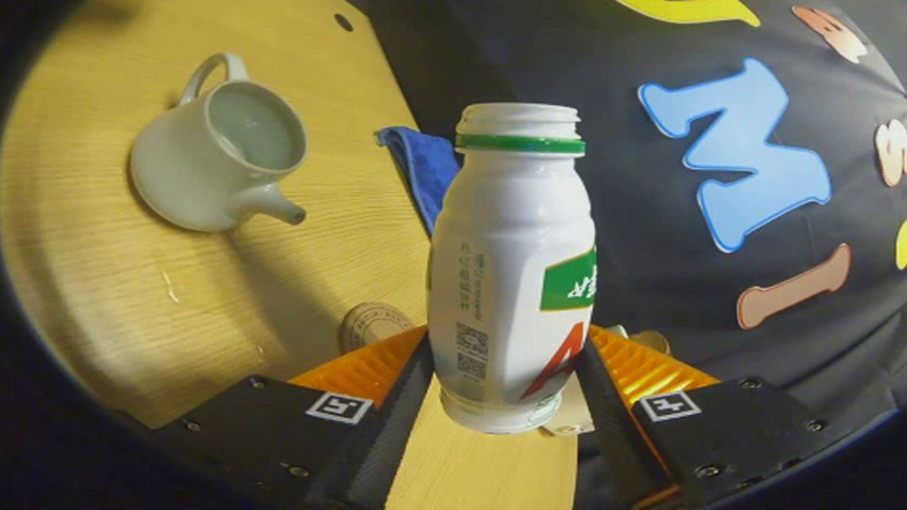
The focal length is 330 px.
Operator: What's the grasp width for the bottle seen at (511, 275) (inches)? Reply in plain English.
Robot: For the bottle seen at (511, 275), the width is 2 in.
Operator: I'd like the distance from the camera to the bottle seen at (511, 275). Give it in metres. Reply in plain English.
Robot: The z-distance from the camera to the bottle seen at (511, 275) is 0.09 m.
